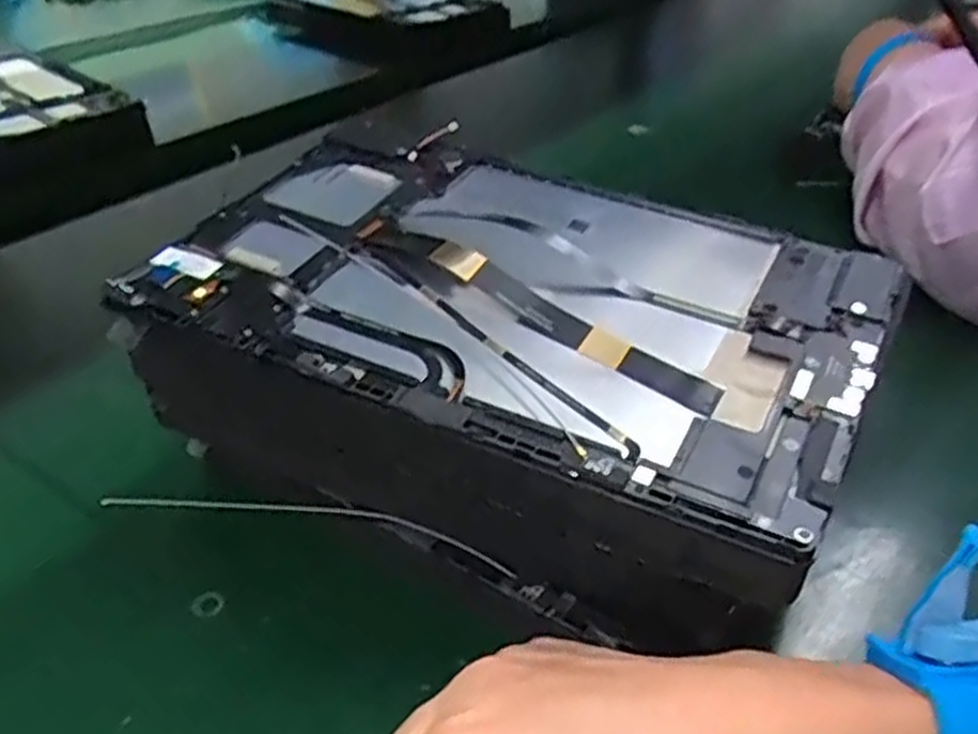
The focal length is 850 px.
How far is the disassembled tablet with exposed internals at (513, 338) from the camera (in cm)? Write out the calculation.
Endpoints: (114, 276), (826, 519)
Real size ≈ 26.3 cm
Apparent size = √((826 - 114)² + (519 - 276)²) = 752 px
Distance = focal length · real size / apparent size = 850 · 26.3 / 752 = 29.7 cm
